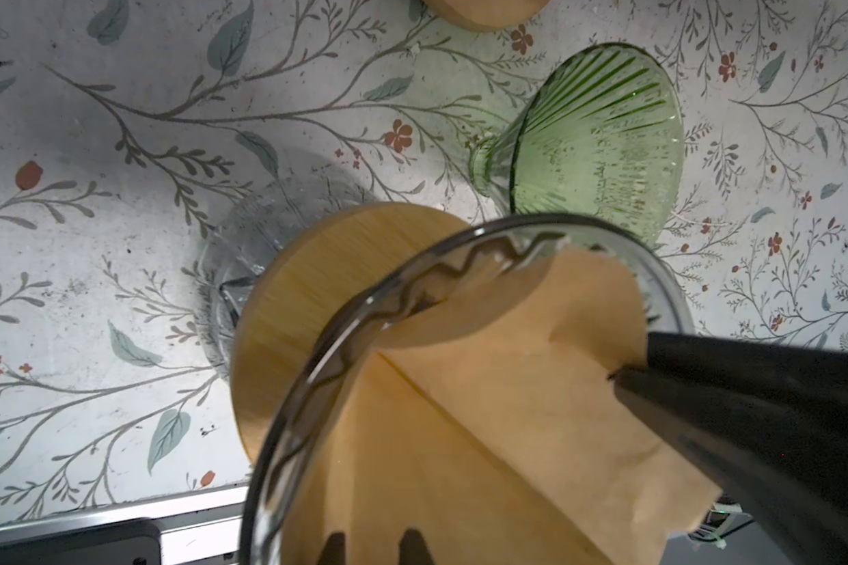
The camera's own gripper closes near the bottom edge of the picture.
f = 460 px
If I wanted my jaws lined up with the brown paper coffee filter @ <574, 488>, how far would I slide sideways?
2.2 inches right
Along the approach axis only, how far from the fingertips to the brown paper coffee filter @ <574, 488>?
~1.1 inches
